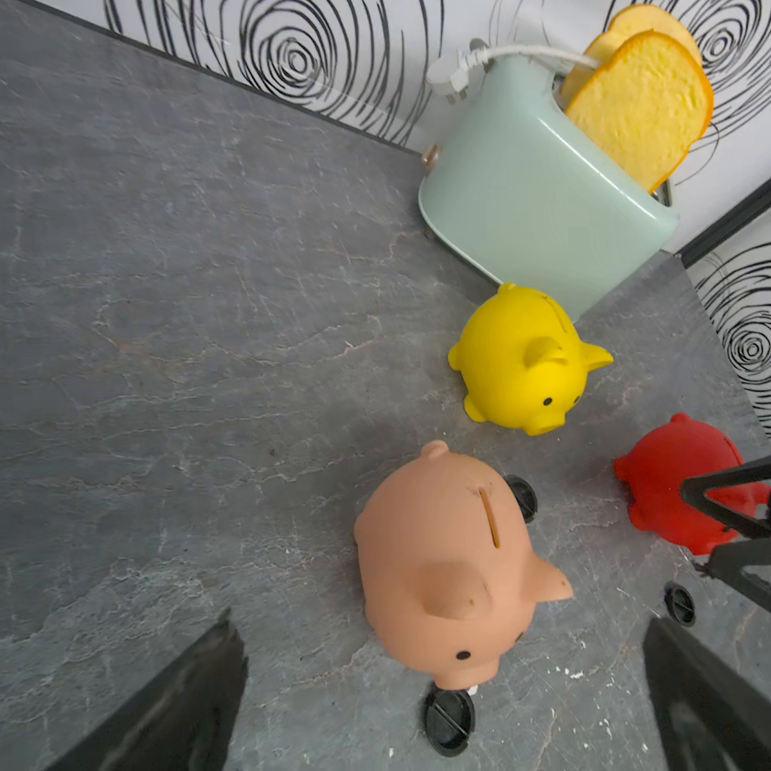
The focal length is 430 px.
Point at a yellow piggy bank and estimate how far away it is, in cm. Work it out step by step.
Pixel: (524, 362)
Endpoints: (467, 323), (572, 406)
Size in the image = sqrt((572 - 467)^2 + (406 - 323)^2) = 134 px
Actual size: about 10.8 cm
Distance from the camera = focal length * actual size / size in the image = 430 * 10.8 / 134 = 34.7 cm
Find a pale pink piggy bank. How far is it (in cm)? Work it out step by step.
Pixel: (455, 576)
Endpoints: (380, 637), (516, 501)
Size in the image = sqrt((516 - 380)^2 + (637 - 501)^2) = 192 px
Actual size: about 10.1 cm
Distance from the camera = focal length * actual size / size in the image = 430 * 10.1 / 192 = 22.6 cm
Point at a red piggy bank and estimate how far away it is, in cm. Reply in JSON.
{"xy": [687, 448], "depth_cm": 40.4}
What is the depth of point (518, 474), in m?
0.40
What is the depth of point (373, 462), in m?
0.33
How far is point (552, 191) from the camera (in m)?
0.39
